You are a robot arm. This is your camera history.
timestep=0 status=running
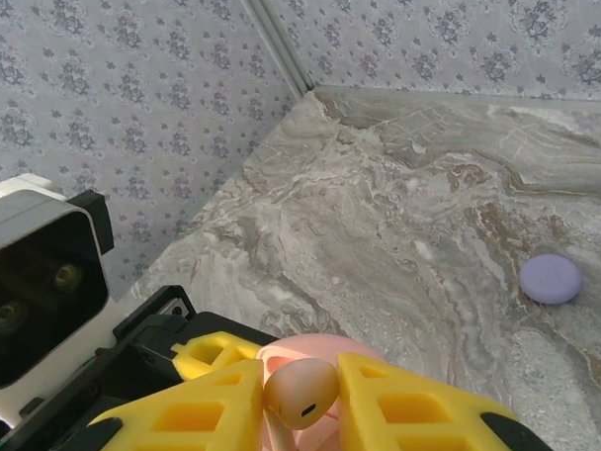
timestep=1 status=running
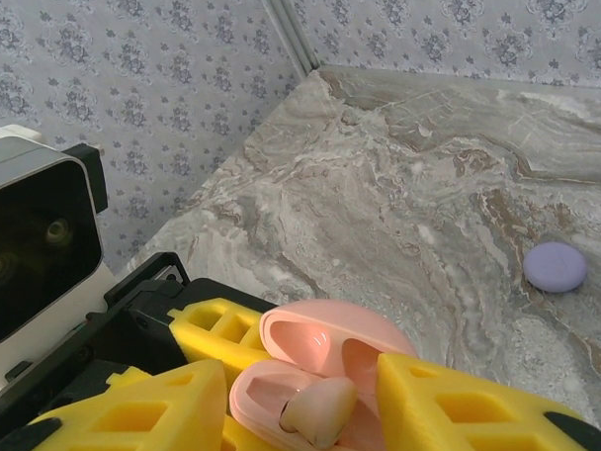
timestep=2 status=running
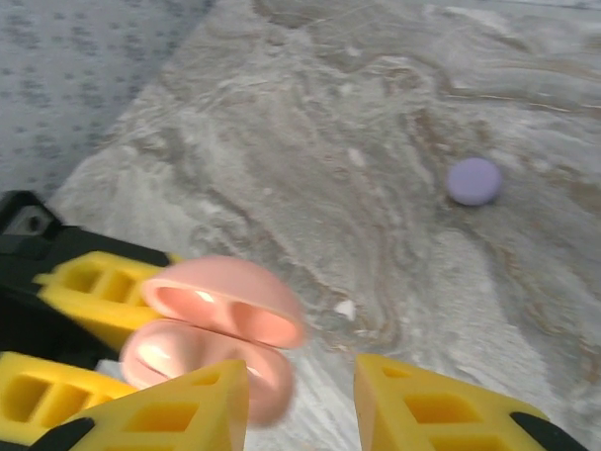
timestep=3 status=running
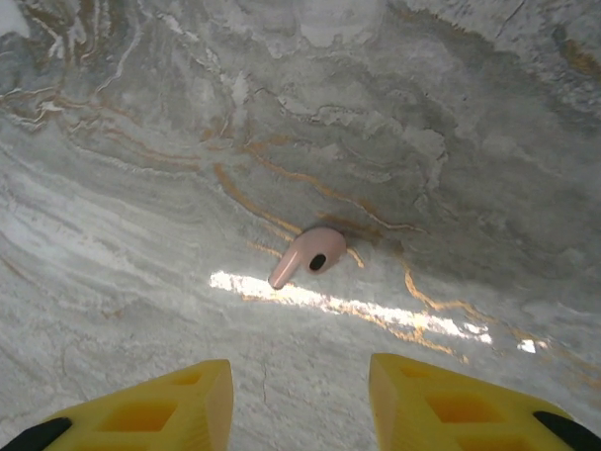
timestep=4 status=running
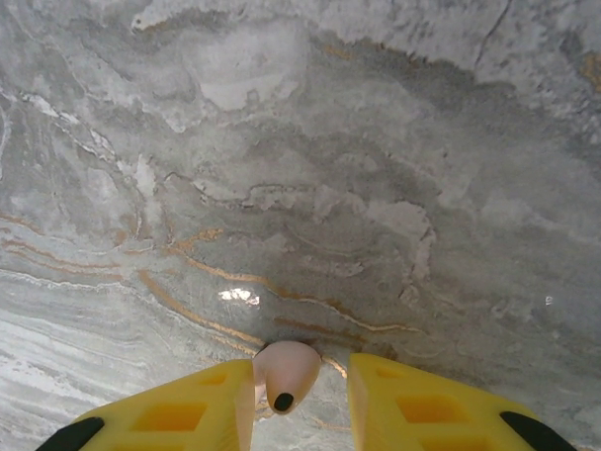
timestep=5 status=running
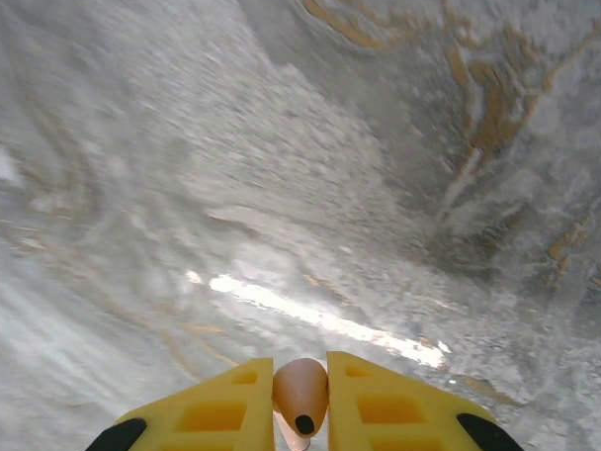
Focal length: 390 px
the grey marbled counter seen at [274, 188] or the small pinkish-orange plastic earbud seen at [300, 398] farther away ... the grey marbled counter
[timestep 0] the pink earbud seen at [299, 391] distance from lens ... 0.085 metres
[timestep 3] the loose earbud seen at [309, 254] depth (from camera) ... 0.117 metres
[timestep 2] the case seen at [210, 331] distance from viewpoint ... 0.110 metres
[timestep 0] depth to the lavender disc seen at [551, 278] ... 0.359 metres
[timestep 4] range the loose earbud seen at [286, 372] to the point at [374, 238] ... 0.036 metres
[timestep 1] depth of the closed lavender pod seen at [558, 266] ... 0.354 metres
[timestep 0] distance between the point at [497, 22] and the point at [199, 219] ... 0.560 metres
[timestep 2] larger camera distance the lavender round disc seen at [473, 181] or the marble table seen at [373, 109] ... the marble table
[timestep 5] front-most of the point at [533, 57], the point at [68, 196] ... the point at [533, 57]
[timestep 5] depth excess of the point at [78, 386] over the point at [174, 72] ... 0.064 metres
